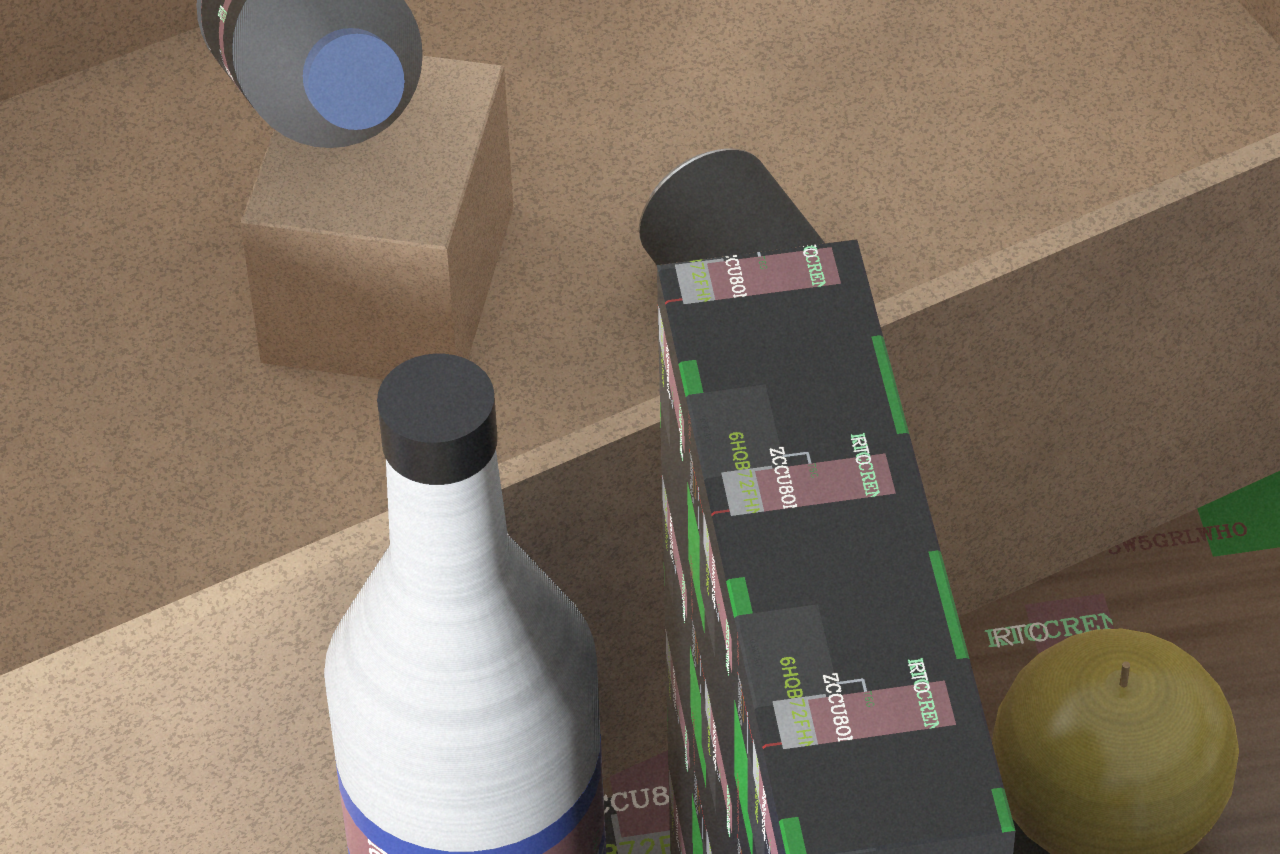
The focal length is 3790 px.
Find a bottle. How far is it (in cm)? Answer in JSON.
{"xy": [460, 653], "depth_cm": 101.3}
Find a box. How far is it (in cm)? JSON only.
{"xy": [383, 231], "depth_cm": 130.8}
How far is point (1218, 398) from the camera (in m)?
1.279
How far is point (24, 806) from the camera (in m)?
1.108
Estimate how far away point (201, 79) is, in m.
1.465
